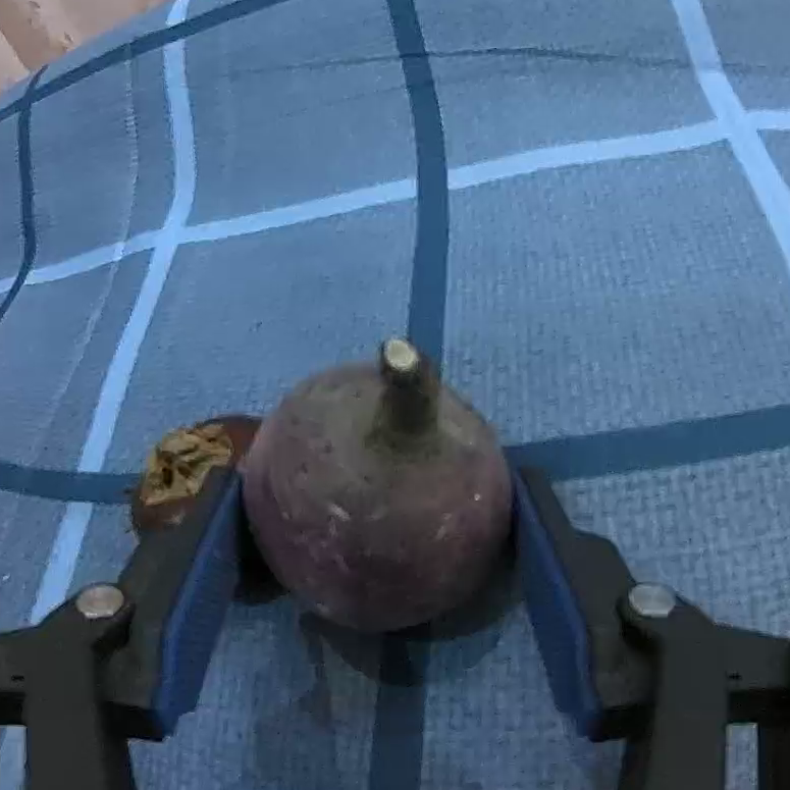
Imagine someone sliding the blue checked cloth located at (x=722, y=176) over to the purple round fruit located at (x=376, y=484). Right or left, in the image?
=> left
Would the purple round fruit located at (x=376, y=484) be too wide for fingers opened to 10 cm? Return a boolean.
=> false
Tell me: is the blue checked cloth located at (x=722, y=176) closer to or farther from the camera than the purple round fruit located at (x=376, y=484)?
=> farther
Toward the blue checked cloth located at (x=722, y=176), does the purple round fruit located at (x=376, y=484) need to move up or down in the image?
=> up
